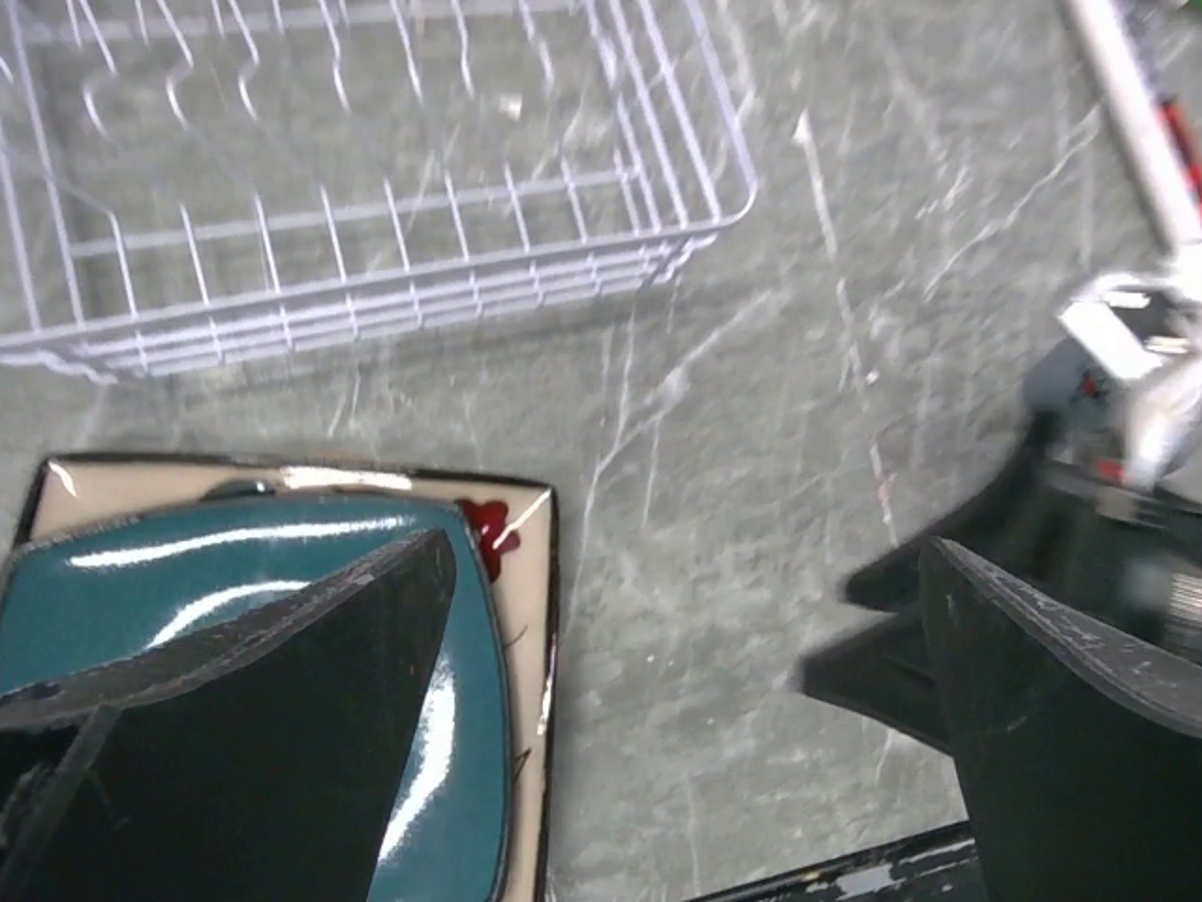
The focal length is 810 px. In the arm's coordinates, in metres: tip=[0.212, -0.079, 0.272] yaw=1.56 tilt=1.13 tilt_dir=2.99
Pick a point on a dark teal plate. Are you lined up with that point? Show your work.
Dark teal plate: at (113, 587)
Going straight down, the gripper lands at: (554, 604)
Offset right in the image ≈ -0.169 m
Offset up in the image ≈ 0.001 m
Image right, in the arm's axes = (cos(yaw), sin(yaw)) = (cos(1.56), sin(1.56)) = (0.011, 1.000)
Image up, in the arm's axes = (-sin(yaw), cos(yaw)) = (-1.000, 0.011)
Move = offset right · image right + offset up · image up = -0.169 · (0.011, 1.000) + 0.001 · (-1.000, 0.011) = (-0.003, -0.169) m
New position = tip + move = (0.212, -0.079) + (-0.003, -0.169) = (0.209, -0.248) m
Length of the move = √((-0.003)² + (-0.169)²) = 0.169 m
Lined up (within 0.02 m)? 0.169 ≥ 0.02, so no
